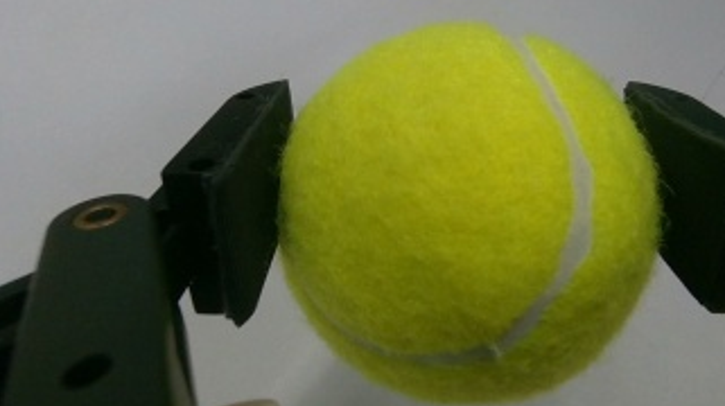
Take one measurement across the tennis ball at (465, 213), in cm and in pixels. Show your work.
True size: about 6.7 cm
Edge pixels: (281, 213), (658, 213)
Size in the image = 658 - 281 = 377 px
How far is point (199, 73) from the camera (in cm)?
21.8
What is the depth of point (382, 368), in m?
0.084
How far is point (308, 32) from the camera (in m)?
0.239
